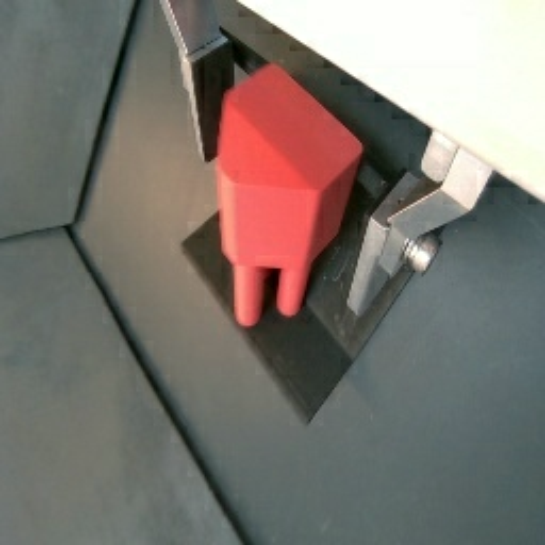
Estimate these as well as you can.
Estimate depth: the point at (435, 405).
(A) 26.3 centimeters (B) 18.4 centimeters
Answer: (B) 18.4 centimeters
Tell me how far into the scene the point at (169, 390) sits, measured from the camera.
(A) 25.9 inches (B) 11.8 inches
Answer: (B) 11.8 inches
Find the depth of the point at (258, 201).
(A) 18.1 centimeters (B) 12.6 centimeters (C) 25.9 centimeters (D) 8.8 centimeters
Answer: (B) 12.6 centimeters
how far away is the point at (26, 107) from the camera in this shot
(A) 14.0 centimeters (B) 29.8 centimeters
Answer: (B) 29.8 centimeters
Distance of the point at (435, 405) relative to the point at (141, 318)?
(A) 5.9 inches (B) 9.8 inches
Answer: (B) 9.8 inches
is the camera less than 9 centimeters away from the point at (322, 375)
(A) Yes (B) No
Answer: (B) No
